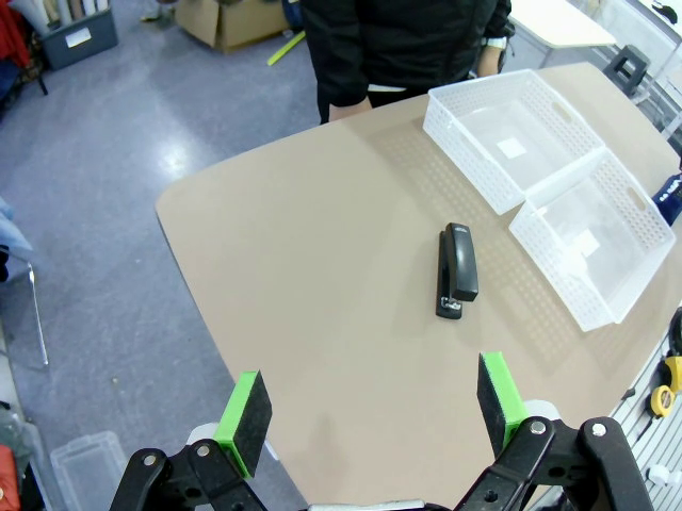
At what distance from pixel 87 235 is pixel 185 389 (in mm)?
787

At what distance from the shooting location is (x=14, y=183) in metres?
1.429

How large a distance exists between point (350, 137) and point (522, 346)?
38.7 cm

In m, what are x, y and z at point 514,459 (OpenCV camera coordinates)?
(0.044, 0.050, 0.082)

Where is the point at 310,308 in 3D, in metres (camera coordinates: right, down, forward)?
(-0.036, 0.054, 0.441)

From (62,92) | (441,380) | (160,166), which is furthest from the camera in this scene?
(62,92)

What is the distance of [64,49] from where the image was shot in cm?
174.2

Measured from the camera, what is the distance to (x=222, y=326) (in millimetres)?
417

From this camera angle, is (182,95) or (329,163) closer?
(329,163)

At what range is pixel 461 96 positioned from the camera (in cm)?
58.3

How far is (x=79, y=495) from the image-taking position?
0.922m

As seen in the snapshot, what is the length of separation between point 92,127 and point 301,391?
1.968 metres

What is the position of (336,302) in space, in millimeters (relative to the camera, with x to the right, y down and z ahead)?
(-7, 48, 448)

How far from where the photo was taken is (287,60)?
6.650 ft

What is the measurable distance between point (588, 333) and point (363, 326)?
33.5cm

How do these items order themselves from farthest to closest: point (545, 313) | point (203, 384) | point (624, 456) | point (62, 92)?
point (62, 92) → point (203, 384) → point (545, 313) → point (624, 456)

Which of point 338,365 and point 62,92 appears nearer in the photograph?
point 338,365

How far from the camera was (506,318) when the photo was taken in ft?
1.537

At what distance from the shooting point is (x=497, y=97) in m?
0.638

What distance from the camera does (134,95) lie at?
1.778 meters

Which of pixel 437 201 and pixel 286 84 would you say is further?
pixel 286 84

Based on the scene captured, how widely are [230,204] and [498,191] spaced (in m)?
0.369

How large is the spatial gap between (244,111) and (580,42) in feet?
5.011
